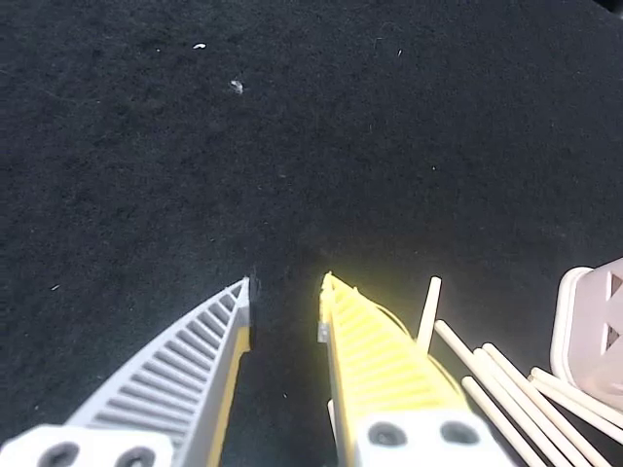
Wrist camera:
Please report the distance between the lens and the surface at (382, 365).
Somewhere near 9.6 cm.

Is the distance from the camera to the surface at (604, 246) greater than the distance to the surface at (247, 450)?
yes

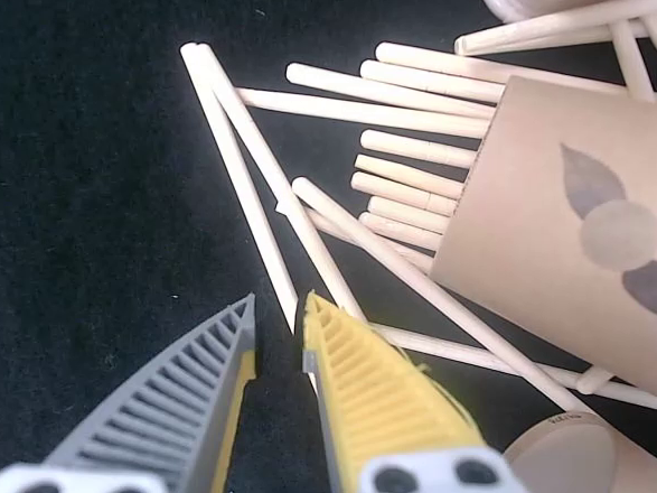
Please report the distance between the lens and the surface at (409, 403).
Somewhere near 9.9 cm.

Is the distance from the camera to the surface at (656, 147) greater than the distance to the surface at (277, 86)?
no

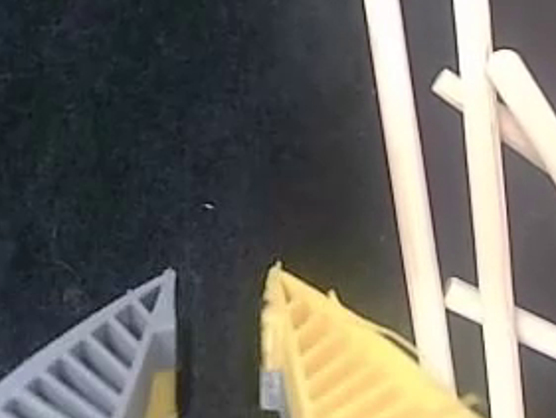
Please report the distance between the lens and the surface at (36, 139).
Somewhere near 15.5 cm.

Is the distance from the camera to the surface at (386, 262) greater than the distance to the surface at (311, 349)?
yes

